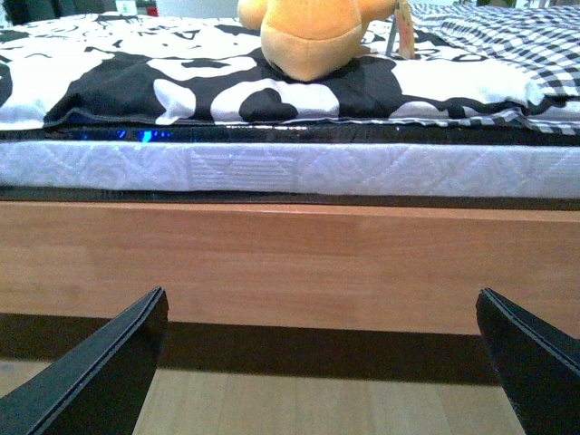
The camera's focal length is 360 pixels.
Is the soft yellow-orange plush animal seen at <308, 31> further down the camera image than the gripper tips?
No.

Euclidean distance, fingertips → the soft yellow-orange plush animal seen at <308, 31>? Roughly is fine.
31 cm.

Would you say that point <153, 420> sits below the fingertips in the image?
Yes.

